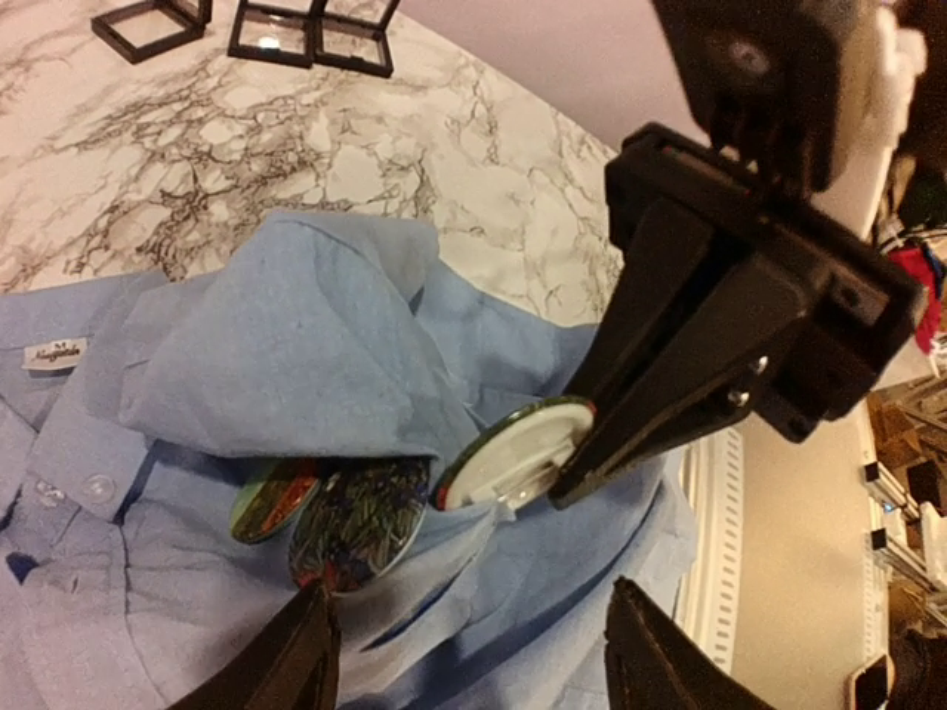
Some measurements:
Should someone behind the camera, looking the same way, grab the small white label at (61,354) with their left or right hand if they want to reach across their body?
right
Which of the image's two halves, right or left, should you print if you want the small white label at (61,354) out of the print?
right
